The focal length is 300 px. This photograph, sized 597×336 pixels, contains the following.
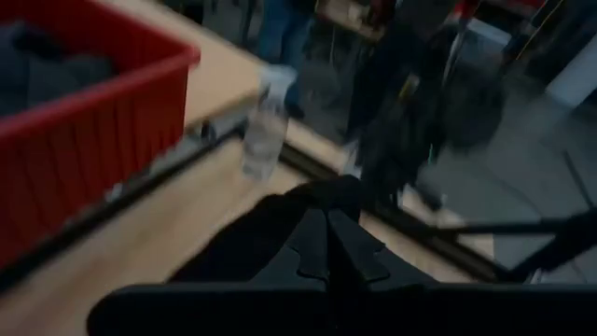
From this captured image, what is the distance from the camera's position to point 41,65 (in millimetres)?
477

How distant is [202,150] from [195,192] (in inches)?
4.92

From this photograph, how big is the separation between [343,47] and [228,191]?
3.000m

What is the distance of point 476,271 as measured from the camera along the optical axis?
685 millimetres

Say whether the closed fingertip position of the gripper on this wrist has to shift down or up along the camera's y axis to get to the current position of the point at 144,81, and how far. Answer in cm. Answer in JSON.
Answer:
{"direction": "up", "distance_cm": 14.6}

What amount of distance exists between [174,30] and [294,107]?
1716mm

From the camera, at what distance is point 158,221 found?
547mm

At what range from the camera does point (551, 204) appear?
9.053 feet

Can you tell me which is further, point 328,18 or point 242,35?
point 242,35

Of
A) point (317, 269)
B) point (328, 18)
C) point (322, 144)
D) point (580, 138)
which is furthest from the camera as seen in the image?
point (580, 138)

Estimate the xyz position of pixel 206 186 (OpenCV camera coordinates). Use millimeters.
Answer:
(-201, 33, 644)

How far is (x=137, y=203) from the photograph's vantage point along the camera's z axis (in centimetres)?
56.3

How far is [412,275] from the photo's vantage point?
0.061 meters

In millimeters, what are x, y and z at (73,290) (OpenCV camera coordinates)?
(-326, 172, 428)

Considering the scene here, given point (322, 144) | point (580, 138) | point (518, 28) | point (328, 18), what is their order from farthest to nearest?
1. point (580, 138)
2. point (518, 28)
3. point (328, 18)
4. point (322, 144)

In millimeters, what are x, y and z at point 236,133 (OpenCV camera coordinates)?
(-170, -100, 796)

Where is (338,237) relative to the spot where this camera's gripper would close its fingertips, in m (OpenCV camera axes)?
(0.000, -0.001, -0.028)

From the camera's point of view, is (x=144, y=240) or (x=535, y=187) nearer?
(x=144, y=240)

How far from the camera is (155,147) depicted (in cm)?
56.7

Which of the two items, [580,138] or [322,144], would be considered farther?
[580,138]

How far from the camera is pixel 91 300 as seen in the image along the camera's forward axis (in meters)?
0.426

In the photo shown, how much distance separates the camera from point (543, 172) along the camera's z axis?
3.216 meters

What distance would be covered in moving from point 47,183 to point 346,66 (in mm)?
3043

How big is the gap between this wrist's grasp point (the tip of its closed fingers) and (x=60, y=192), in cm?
45.3

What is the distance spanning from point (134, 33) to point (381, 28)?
247.0 cm

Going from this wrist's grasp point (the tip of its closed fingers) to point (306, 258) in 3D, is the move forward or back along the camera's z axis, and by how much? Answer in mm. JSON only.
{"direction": "back", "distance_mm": 41}

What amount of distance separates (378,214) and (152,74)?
554 mm
